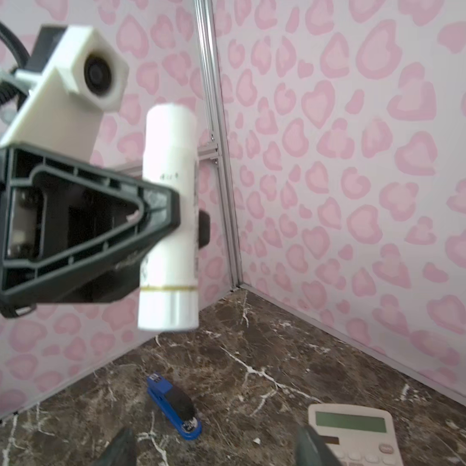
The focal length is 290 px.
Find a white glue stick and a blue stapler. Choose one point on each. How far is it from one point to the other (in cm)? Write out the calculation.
White glue stick: at (168, 296), depth ≈ 11.0 cm
Blue stapler: at (171, 399), depth ≈ 50.1 cm
Offset across the image ≈ 22.7 cm
Depth offset = 50.1 - 11.0 = 39.1 cm
Distance = √(offset across the image² + depth offset²) = √(22.7² + 39.1²) = 45.2 cm
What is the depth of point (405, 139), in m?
0.46
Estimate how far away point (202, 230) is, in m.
0.13
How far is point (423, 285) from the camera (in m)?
0.50
